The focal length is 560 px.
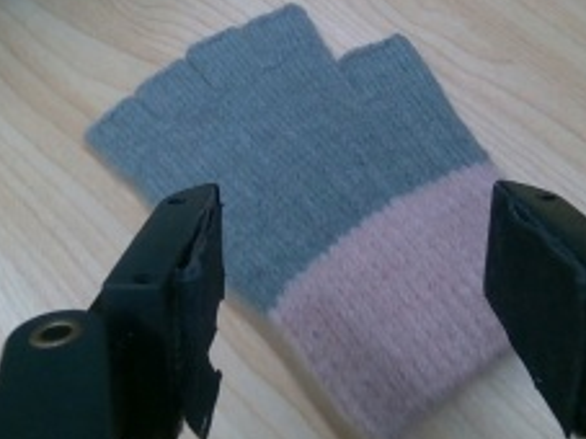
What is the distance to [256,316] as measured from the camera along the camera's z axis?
0.582 feet

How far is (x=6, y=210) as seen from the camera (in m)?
0.199

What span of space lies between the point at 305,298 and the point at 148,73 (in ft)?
0.363

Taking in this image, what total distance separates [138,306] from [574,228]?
6.0 centimetres

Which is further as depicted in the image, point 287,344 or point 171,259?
point 287,344

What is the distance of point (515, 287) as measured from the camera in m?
0.088

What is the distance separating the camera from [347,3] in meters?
0.224

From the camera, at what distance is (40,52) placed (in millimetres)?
227

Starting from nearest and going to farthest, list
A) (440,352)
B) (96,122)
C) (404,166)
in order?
(440,352) → (404,166) → (96,122)

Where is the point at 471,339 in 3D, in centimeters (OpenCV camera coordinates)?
(5.3, 3.5, 16.7)

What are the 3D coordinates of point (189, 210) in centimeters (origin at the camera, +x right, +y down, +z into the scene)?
(-1.7, -0.2, 9.2)

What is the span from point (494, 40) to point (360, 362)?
0.436ft

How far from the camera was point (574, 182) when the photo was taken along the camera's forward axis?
0.185 m

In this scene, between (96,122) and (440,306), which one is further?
(96,122)

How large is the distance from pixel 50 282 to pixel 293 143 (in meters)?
0.092

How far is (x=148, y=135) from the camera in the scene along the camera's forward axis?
0.673 ft

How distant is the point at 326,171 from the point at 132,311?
0.412ft

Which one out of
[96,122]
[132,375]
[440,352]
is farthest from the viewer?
[96,122]

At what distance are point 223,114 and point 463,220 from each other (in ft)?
0.301

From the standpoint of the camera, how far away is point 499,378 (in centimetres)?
16.3

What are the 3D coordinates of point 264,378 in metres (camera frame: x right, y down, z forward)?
(-0.008, 0.047, 0.169)

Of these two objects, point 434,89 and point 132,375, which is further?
point 434,89

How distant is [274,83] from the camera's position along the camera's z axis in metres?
0.206
